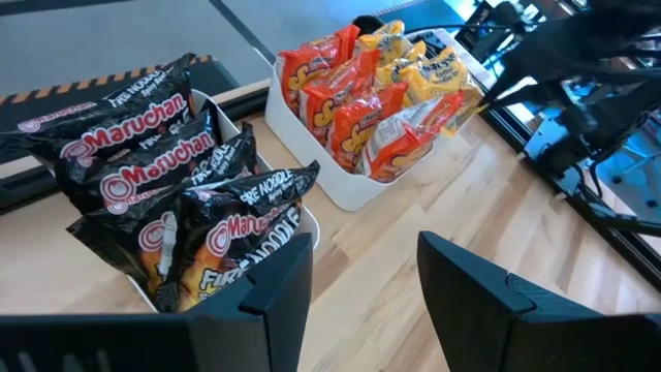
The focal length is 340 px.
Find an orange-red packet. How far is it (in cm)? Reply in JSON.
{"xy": [358, 115], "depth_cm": 36.3}
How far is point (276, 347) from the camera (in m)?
0.066
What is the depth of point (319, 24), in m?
2.235
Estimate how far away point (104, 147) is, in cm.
23.5
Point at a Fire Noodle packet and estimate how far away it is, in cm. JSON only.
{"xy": [95, 128], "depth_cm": 22.7}
